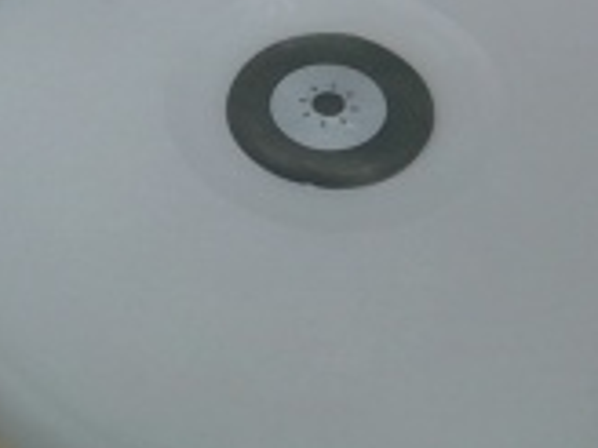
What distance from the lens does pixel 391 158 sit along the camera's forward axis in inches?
2.56

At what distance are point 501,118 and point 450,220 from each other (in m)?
0.012

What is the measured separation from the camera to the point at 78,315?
57mm

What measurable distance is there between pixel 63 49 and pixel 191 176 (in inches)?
0.75

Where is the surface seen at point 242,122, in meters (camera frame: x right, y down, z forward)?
(-0.005, -0.009, 0.067)

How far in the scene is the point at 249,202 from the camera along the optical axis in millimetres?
62

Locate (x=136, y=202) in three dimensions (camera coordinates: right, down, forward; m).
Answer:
(-0.013, -0.002, 0.062)

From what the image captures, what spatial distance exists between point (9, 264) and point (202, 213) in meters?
0.015

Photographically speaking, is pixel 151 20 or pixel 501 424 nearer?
pixel 501 424

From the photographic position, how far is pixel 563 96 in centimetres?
6.8

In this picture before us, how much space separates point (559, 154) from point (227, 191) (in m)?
0.027

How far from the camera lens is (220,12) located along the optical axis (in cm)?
7.3

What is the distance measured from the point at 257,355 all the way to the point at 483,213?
0.068 ft

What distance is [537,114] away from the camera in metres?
0.067

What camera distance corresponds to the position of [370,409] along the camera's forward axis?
0.174 ft

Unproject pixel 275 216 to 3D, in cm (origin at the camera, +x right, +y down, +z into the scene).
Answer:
(-0.2, -0.1, 6.2)

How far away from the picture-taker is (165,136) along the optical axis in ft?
0.217

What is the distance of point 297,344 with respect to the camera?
56 millimetres
